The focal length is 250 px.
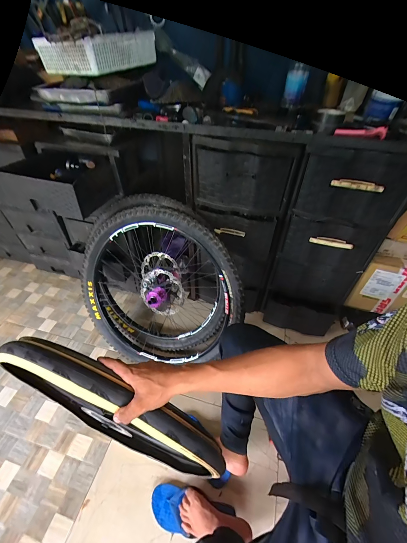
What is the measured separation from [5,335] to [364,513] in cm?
145.6

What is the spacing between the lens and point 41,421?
95.7 cm

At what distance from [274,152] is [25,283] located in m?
1.521

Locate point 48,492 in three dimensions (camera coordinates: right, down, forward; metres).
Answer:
(-0.510, 0.728, 0.807)

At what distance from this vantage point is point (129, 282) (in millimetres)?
1401

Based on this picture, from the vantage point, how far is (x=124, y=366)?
454 millimetres

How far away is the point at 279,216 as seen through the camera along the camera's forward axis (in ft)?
2.853

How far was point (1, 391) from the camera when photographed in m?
1.028

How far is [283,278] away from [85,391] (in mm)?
865

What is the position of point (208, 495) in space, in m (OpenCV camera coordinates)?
(0.016, 0.725, 0.794)

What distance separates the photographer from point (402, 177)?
2.254 feet

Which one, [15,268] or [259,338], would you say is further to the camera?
[15,268]

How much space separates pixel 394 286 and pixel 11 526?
4.993ft

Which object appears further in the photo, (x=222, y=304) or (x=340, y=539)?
(x=222, y=304)

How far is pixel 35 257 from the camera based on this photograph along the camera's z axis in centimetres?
146.7

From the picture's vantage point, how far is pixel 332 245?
0.853 m

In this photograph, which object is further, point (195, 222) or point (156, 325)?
point (156, 325)

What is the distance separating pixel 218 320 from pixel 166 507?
0.601 metres

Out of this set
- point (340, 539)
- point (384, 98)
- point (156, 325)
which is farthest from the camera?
point (156, 325)

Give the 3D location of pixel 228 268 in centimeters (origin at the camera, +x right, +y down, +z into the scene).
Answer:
(8.3, -1.0, 82.2)

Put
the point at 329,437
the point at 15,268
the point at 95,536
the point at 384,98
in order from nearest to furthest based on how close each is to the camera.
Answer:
the point at 329,437, the point at 95,536, the point at 384,98, the point at 15,268

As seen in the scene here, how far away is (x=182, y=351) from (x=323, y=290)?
66.6cm

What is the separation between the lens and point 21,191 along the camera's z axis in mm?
831
